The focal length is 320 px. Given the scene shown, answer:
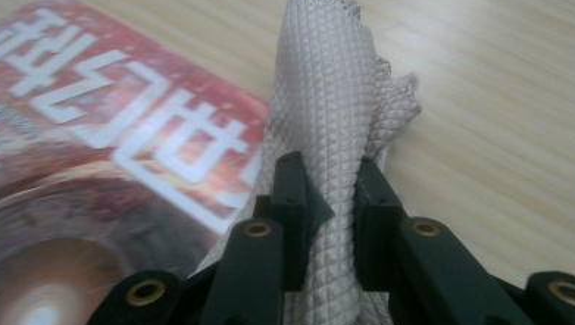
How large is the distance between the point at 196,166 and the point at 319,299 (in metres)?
0.07

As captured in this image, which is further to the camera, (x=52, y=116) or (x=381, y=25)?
(x=381, y=25)

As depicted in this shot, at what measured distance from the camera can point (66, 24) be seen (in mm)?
148

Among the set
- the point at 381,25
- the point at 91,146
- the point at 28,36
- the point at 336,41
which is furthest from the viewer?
the point at 381,25

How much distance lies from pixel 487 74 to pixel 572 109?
0.138 ft

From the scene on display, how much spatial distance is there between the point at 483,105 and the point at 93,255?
0.17m

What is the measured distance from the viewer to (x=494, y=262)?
115 mm

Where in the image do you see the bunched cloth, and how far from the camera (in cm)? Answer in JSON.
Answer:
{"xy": [334, 119], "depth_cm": 8.7}

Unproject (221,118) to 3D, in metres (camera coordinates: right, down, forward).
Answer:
(-0.026, -0.018, 0.128)

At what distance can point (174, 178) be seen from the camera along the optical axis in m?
0.12

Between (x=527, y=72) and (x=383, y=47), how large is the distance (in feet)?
0.25

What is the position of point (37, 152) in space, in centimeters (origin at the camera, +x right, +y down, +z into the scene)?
(-9.2, -0.4, 11.8)

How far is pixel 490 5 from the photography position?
185 millimetres

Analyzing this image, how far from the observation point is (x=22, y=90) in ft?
0.43

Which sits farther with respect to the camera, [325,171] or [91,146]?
[91,146]

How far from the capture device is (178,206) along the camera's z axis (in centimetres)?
11.1

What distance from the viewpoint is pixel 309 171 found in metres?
0.09

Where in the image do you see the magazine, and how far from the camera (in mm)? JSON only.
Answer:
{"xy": [91, 163], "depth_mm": 117}

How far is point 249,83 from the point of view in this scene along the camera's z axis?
14.8 cm
